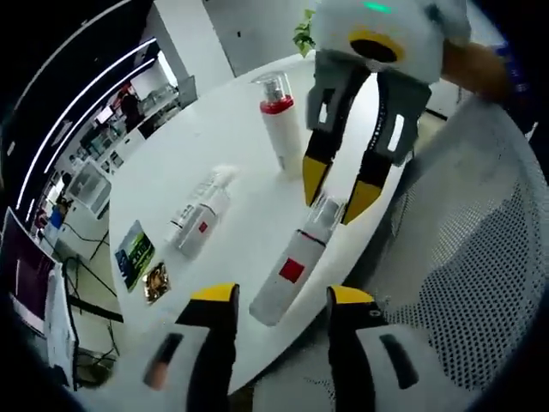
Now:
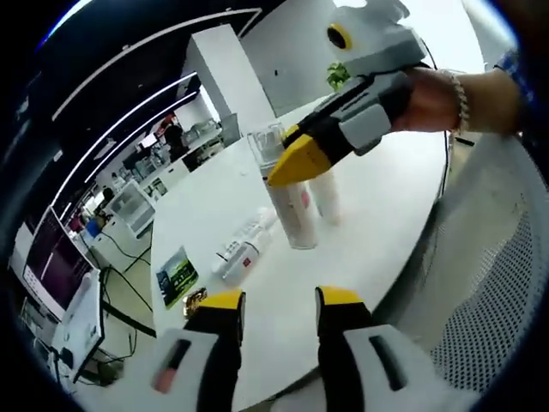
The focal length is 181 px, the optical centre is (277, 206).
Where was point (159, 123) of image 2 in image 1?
[115, 95]
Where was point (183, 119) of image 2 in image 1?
[139, 88]
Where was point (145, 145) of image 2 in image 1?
[101, 120]
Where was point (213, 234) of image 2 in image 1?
[167, 200]
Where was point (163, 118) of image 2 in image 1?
[119, 89]
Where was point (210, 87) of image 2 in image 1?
[169, 51]
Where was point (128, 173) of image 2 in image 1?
[85, 153]
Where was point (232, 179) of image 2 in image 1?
[186, 140]
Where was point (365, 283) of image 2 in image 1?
[338, 244]
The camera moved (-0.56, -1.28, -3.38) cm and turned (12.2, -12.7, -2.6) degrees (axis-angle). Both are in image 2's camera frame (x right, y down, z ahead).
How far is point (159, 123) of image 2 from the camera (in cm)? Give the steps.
Match in image 1: (115, 95)
Lens distortion: too large to triangulate
Estimated depth ≈ 425.5 cm
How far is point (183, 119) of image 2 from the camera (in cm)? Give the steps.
Match in image 1: (139, 88)
Lens distortion: too large to triangulate
Estimated depth ≈ 456.7 cm
